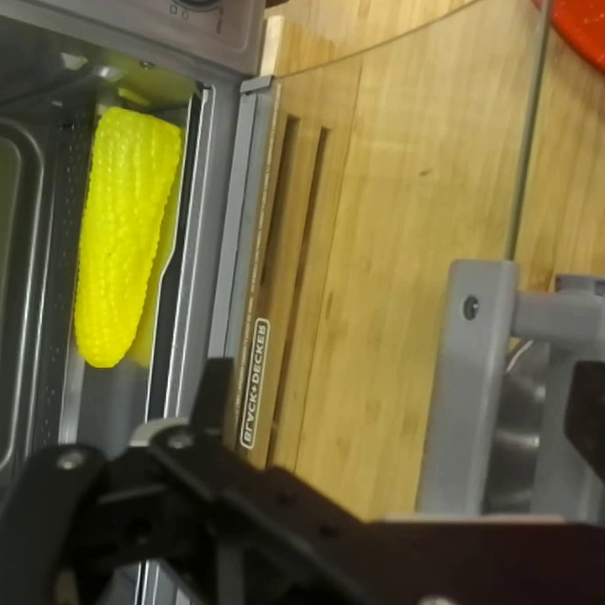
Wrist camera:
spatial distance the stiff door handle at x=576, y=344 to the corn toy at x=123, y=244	258 mm
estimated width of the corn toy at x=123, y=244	47 mm
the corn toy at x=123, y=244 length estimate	159 mm
